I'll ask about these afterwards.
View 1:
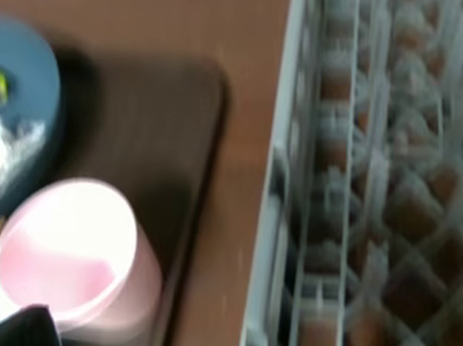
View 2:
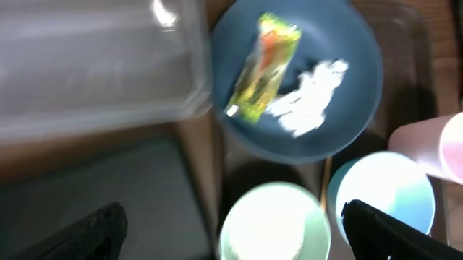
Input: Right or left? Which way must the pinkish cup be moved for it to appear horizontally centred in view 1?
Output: Right.
